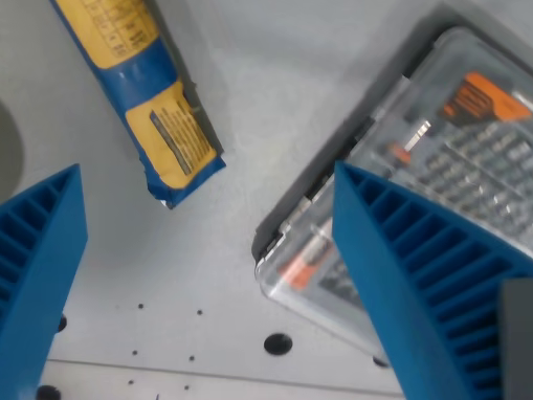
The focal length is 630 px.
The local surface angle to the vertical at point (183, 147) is 81 deg.
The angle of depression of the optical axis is 61 deg.
